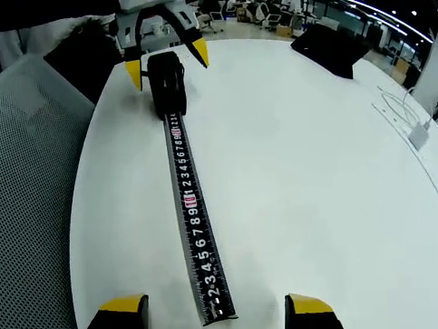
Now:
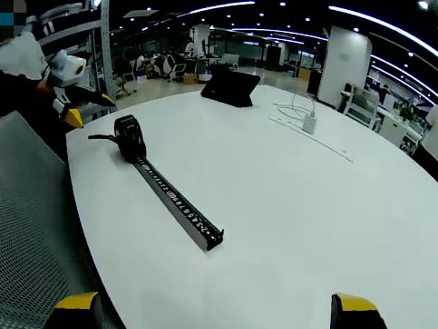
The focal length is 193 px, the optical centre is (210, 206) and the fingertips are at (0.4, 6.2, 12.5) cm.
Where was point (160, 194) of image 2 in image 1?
[177, 183]
